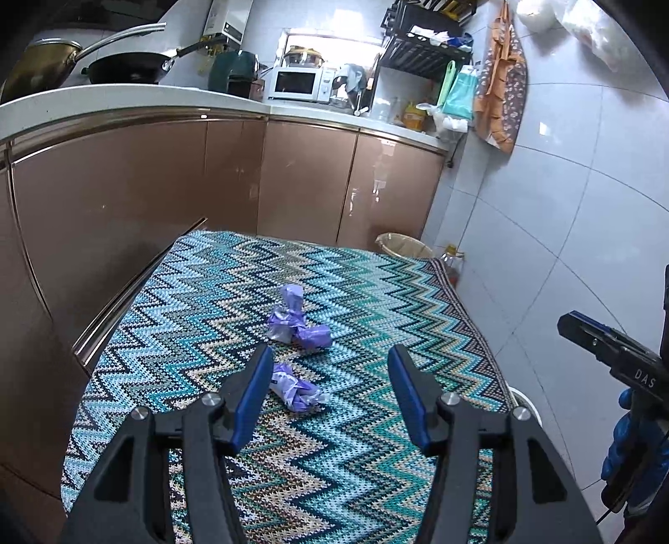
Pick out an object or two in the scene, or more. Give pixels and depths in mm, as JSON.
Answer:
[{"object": "larger purple wrapper", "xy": [297, 322], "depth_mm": 316}, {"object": "smaller purple wrapper", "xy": [295, 387], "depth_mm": 243}, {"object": "zigzag rug", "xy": [376, 460], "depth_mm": 212}]

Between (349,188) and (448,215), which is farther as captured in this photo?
(349,188)

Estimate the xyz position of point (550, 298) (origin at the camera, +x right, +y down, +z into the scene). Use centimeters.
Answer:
(65.3, 5.3, 55.8)

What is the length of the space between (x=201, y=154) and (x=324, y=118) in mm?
699

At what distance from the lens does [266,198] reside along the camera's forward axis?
127.8cm

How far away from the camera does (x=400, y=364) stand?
0.332ft

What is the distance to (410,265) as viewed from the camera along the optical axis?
1.838ft

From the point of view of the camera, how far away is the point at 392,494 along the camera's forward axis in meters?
0.18

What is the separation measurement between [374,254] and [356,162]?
30.99 inches

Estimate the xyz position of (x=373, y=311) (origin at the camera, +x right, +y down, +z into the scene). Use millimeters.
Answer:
(69, 50, 414)

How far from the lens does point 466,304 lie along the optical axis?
1.05 m

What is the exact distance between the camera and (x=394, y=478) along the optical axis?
0.642ft

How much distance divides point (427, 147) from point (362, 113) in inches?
23.18

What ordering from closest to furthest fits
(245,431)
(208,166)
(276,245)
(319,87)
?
(245,431), (276,245), (208,166), (319,87)

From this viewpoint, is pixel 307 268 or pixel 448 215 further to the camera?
pixel 448 215

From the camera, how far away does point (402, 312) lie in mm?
426

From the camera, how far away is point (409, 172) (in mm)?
1168

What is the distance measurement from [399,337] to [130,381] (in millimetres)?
376
